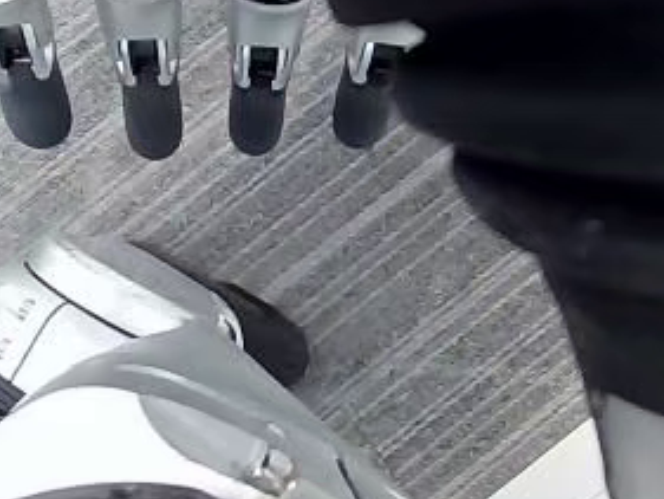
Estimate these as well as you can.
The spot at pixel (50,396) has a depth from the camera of 5.9 in.
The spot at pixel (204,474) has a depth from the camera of 4.9 in.
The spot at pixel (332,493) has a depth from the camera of 5.0 in.
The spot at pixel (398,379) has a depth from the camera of 20.8 in.
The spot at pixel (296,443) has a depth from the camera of 5.4 in.
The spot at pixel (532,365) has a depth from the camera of 21.0 in.
